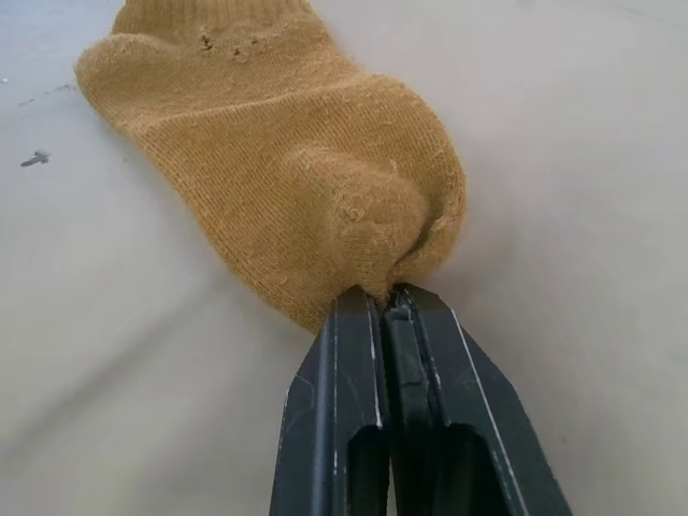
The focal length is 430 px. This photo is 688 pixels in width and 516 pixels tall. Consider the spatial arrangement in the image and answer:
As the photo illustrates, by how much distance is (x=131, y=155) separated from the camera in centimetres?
12.7

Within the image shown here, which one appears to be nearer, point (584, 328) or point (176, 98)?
point (584, 328)

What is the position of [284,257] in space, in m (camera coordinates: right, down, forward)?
(-0.013, -0.001, 0.099)

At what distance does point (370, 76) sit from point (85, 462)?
114 mm

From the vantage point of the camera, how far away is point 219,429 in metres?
0.086

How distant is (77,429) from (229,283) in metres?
0.043

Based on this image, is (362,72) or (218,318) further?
(362,72)

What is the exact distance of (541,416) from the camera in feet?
0.276

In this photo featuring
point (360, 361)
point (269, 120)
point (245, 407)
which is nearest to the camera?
point (360, 361)

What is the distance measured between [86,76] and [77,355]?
0.089 m

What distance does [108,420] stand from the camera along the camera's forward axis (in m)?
0.088

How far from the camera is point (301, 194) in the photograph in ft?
0.340

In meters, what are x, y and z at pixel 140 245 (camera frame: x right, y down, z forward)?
(-0.052, -0.004, 0.110)

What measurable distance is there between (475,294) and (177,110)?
0.330 feet

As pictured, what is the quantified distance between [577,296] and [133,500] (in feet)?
0.341

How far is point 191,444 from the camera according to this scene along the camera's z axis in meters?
0.084

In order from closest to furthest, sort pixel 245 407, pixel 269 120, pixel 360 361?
1. pixel 360 361
2. pixel 245 407
3. pixel 269 120

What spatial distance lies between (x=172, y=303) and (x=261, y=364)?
0.028 m

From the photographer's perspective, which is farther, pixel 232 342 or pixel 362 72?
pixel 362 72

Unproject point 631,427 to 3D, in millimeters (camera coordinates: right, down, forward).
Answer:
(58, 33, 83)

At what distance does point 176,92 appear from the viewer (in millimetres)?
132

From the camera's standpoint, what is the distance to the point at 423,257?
0.093 metres

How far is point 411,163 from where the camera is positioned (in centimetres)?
10.4
